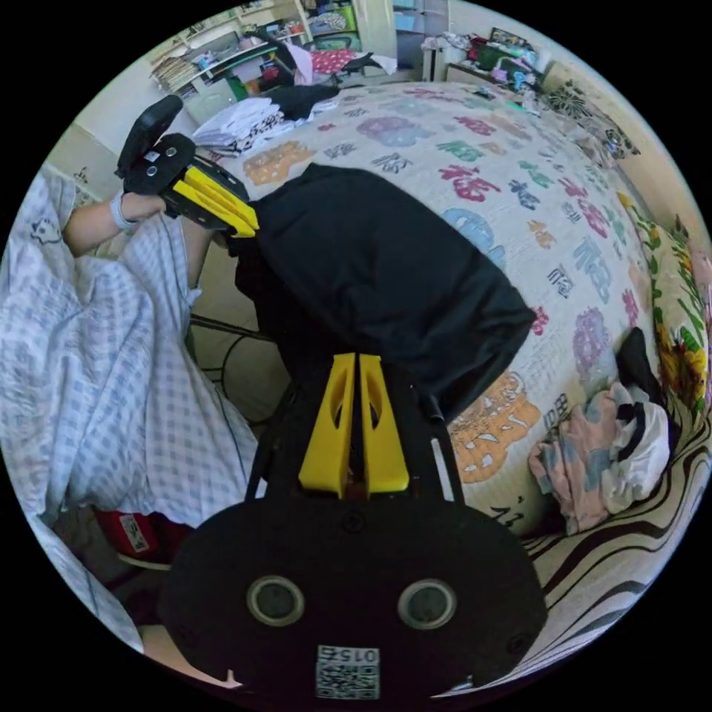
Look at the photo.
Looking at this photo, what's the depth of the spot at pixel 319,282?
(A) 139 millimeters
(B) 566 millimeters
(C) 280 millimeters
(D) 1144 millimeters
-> C
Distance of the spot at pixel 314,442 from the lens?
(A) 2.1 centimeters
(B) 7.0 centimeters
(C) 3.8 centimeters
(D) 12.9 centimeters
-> B
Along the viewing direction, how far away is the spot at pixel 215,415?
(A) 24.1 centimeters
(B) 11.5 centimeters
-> A
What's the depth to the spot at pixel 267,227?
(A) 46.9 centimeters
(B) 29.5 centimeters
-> B
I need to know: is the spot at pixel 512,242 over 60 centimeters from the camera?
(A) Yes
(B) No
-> B
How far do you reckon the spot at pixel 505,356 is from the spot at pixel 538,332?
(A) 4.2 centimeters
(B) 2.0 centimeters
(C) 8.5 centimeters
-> C
